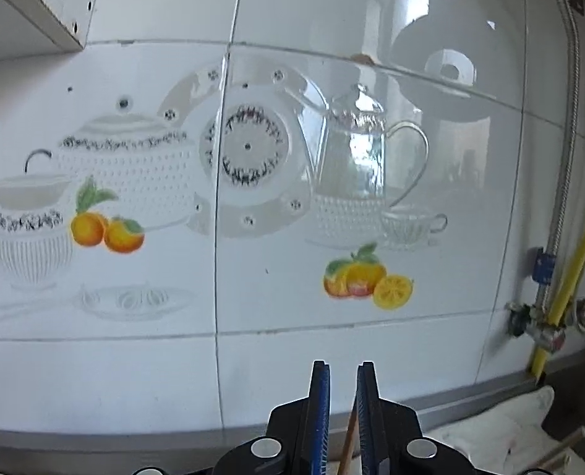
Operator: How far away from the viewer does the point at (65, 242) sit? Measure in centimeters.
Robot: 27.9 cm.
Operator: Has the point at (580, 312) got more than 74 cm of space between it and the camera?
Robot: No.
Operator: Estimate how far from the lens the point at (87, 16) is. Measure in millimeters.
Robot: 236 mm.
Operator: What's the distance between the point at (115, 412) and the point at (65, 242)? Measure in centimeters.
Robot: 17.0 cm.
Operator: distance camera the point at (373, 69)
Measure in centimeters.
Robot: 32.0 cm.
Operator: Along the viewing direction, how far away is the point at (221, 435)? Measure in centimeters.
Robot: 34.5 cm.
